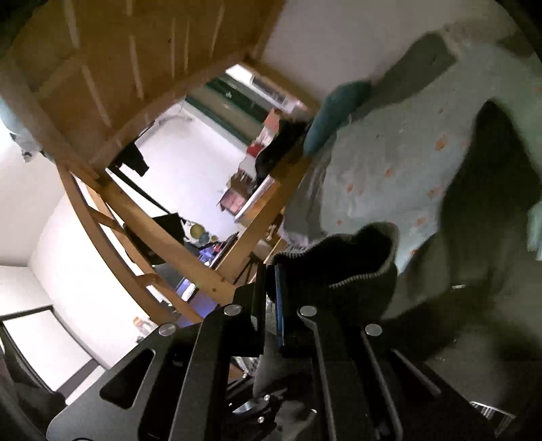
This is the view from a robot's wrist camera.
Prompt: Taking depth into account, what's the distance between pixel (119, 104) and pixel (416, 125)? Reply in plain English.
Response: Somewhere around 91.2 cm.

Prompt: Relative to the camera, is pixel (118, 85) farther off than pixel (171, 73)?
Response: No.

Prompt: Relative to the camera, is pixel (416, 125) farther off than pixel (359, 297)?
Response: Yes.

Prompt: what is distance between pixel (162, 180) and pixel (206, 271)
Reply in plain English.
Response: Best guess: 177.0 cm.

